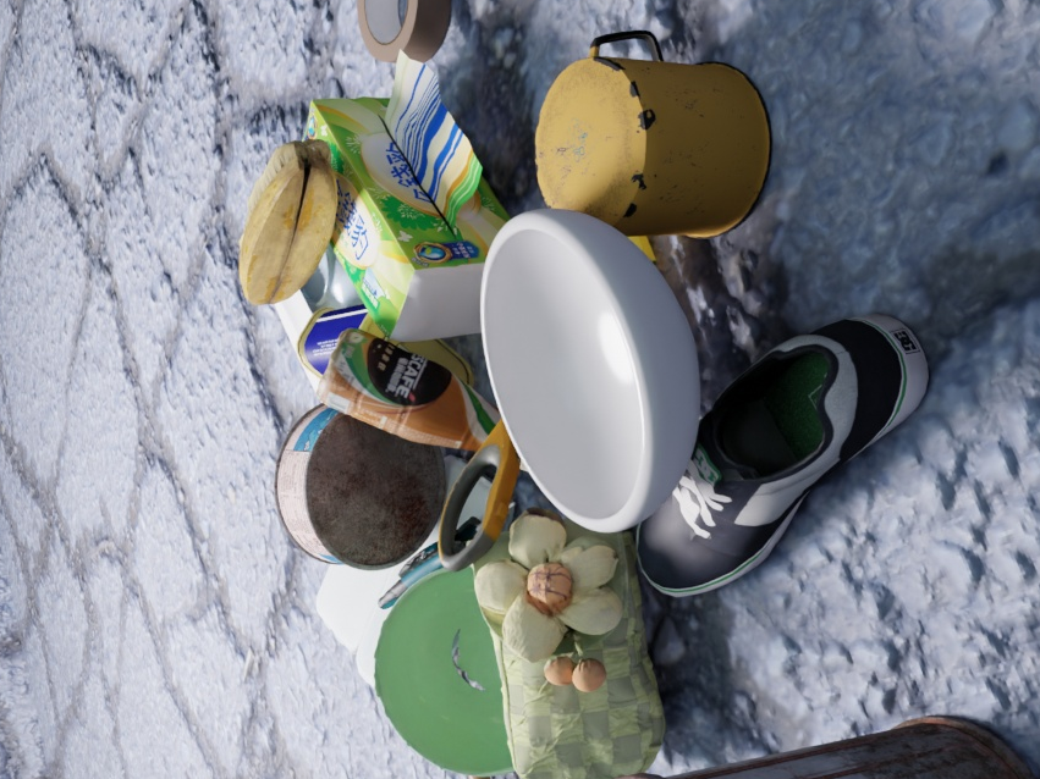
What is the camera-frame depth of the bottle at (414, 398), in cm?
79.9
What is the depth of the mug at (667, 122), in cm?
63.3
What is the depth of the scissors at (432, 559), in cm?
84.7
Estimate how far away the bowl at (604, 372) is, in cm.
61.0
